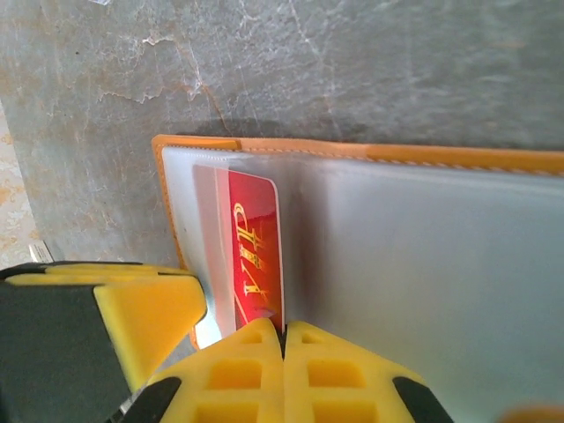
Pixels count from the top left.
Query: does the spot at (419, 77) exceed 5 cm in distance from the camera
Yes or no?
Result: Yes.
Query: Tell me how far into the scene the spot at (180, 303) sits, measured from the camera. Use cm. No need to be exact. Digits only.
Result: 12
Query: Please report the distance between the lens and the spot at (414, 383). Use cm. No need to be exact. Digits only.
Result: 6
